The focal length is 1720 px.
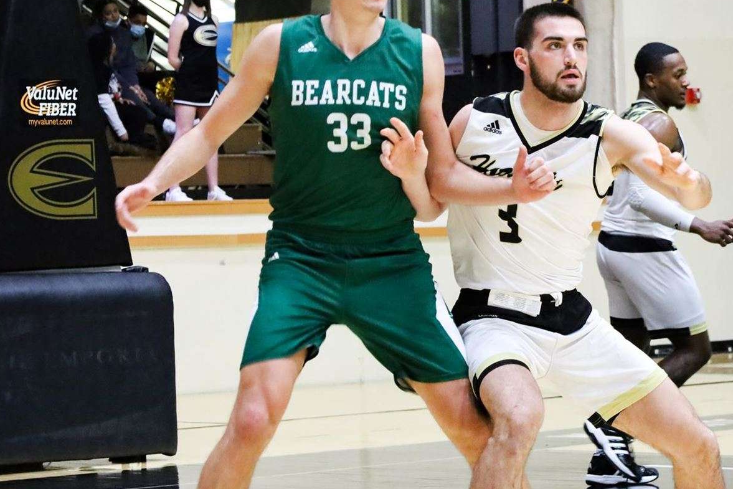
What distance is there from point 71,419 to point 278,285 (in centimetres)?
413

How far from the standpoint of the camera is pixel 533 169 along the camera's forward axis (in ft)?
14.8

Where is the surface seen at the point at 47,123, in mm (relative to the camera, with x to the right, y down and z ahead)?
(-1576, -601, 8583)

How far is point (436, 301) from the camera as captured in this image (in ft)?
15.6

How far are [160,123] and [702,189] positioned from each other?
12.1 m

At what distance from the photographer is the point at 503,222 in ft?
16.1

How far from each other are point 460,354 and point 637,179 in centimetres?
337

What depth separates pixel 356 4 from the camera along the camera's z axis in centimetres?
467

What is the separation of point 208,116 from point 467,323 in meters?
0.93

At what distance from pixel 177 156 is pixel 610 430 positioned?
137 inches

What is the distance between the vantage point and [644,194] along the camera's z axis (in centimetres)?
776

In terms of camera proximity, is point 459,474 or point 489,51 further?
point 489,51

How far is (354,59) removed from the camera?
4.70 meters

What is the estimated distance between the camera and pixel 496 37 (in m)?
16.8

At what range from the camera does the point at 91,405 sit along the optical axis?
8.58 metres

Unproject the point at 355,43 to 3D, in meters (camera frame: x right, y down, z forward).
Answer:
(-0.03, -0.55, 4.72)

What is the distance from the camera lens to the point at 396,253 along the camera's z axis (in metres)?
4.72

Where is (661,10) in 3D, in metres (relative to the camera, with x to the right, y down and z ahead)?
(2.76, -2.19, 16.01)

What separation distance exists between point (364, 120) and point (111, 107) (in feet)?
38.1

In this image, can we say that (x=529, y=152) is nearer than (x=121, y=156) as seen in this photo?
Yes

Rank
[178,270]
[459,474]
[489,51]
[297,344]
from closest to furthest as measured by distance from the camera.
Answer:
1. [297,344]
2. [459,474]
3. [178,270]
4. [489,51]

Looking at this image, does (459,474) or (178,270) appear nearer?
(459,474)

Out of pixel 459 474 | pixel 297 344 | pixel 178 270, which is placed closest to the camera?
pixel 297 344
